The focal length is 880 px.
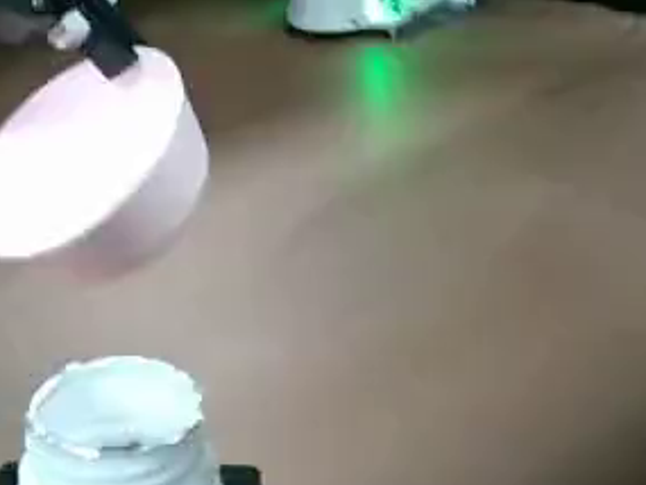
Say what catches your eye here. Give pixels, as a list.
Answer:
- pink bowl (85, 155)

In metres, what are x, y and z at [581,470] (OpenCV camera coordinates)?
(0.130, 0.117, 0.483)

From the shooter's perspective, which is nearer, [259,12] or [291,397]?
[291,397]

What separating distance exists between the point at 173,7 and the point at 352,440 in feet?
2.846

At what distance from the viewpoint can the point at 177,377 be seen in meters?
0.137

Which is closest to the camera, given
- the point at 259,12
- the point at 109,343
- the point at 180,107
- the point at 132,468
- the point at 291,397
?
the point at 132,468

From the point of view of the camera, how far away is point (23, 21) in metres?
0.373

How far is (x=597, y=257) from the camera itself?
637mm

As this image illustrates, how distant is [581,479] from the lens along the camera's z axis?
477 mm

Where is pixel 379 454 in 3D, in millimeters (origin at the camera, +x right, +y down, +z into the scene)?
(29, 117, 500)

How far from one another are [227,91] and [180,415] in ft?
2.772

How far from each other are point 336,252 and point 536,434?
216mm

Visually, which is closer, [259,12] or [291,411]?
[291,411]

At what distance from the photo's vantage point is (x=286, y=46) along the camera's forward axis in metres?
1.037

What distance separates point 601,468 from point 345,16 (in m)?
0.670

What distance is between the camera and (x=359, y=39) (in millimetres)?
1030

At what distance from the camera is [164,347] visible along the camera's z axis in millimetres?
592

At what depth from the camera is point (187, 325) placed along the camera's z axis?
2.007 feet
